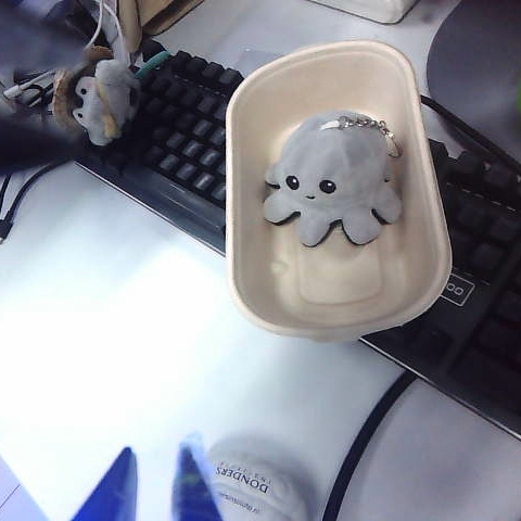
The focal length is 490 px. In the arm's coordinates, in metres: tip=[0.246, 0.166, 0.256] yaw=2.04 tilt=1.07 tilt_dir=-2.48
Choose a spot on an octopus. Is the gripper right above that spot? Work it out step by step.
Octopus: pixel (331, 185)
Going straight down, the gripper lands at: (322, 502)
Error right in the picture ≈ 0.032 m
Error up in the picture ≈ 0.156 m
Picture right, in the arm's axes = (cos(yaw), sin(yaw)) = (cos(2.04), sin(2.04)) = (-0.452, 0.892)
Picture up, in the arm's axes = (-sin(yaw), cos(yaw)) = (-0.892, -0.452)
Move = error right · picture right + error up · picture up = 0.032 · (-0.452, 0.892) + 0.156 · (-0.892, -0.452) = (-0.154, -0.042) m
Target = tip + move = (0.246, 0.166) + (-0.154, -0.042) = (0.092, 0.124) m
Length of the move = √((-0.154)² + (-0.042)²) = 0.160 m
Lined up (within 0.02 m)? 0.160 ≥ 0.02, so no
